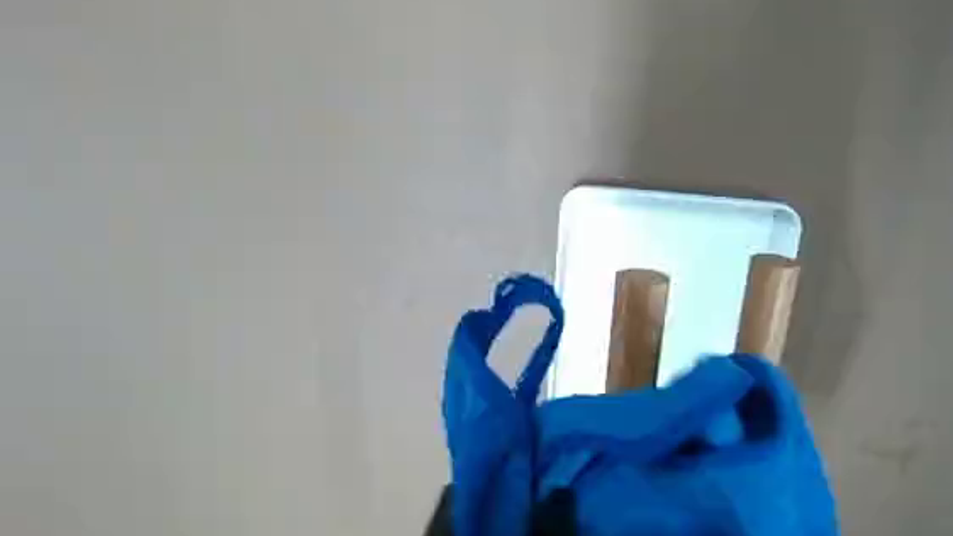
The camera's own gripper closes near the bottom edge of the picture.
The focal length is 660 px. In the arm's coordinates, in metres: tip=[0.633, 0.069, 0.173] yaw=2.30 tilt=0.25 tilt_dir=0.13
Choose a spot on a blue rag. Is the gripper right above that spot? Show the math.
Blue rag: at (696, 475)
Going straight down, the gripper lands at: (510, 521)
Gap right in the picture ≈ 0.042 m
Gap up in the picture ≈ 0.014 m
Picture right, in the arm's axes = (cos(yaw), sin(yaw)) = (cos(2.30), sin(2.30)) = (-0.666, 0.746)
Picture up, in the arm's axes = (-sin(yaw), cos(yaw)) = (-0.746, -0.666)
Move = gap right × picture right + gap up × picture up = 0.042 × (-0.666, 0.746) + 0.014 × (-0.746, -0.666) = (-0.038, 0.022) m
Goal = tip + move = (0.633, 0.069) + (-0.038, 0.022) = (0.595, 0.091) m
Length of the move = √((-0.038)² + 0.022²) = 0.044 m
Lined up (within 0.02 m)? 0.044 ≥ 0.02, so no
